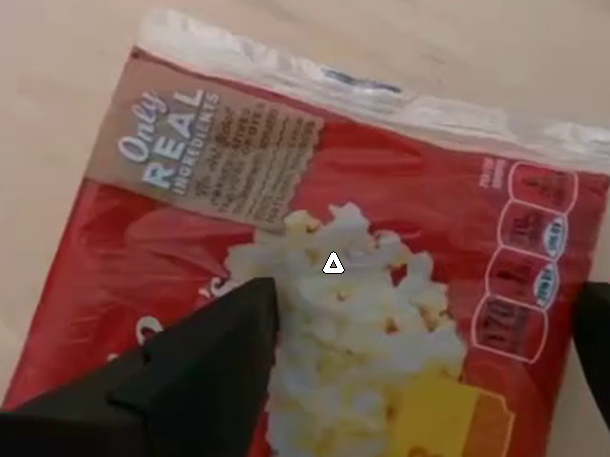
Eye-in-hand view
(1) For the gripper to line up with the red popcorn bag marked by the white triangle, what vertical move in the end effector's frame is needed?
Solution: 0.009 m up
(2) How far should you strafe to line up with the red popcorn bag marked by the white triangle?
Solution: 0.017 m left
